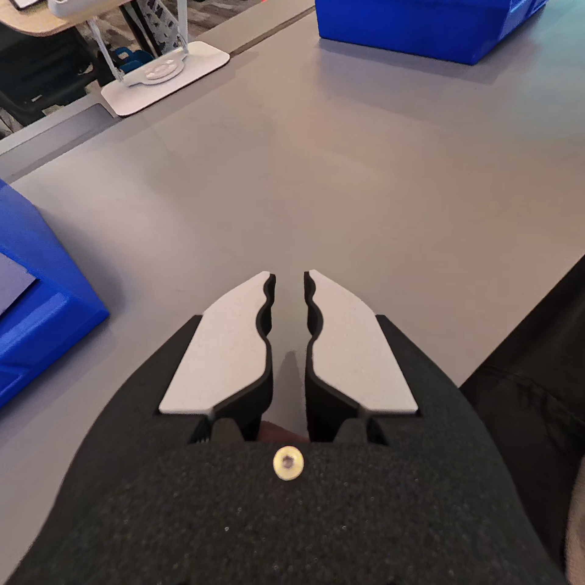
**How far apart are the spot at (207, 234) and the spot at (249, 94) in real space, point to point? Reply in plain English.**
A straight line from the spot at (207, 234) to the spot at (249, 94) would be 271 mm long.

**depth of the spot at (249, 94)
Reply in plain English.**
The photo places the spot at (249, 94) at a depth of 374 mm.

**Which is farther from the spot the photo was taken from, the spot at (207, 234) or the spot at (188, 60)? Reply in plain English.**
Depth comparison of the spot at (207, 234) and the spot at (188, 60): the farther is the spot at (188, 60).

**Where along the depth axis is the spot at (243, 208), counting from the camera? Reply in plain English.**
The spot at (243, 208) sits 264 mm from the camera.

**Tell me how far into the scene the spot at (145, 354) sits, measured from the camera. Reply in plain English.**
The distance from the camera to the spot at (145, 354) is 203 mm.

